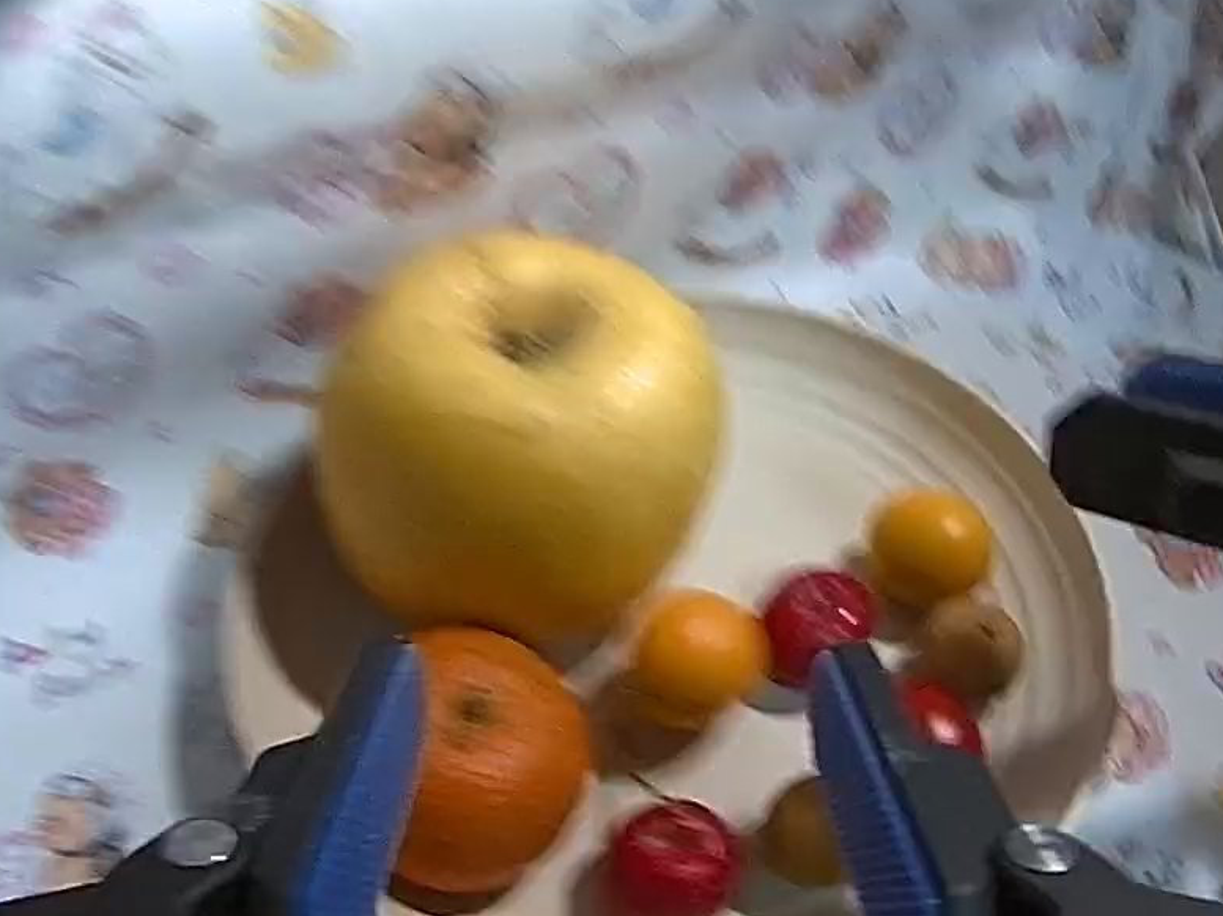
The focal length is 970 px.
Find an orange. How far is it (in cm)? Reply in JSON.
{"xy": [504, 734], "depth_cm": 16.0}
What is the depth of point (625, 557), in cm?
18.2
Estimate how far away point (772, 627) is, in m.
0.20
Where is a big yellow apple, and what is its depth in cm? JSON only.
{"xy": [521, 406], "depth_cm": 17.2}
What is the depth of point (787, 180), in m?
0.29
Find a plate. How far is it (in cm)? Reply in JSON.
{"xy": [836, 421], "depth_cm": 26.6}
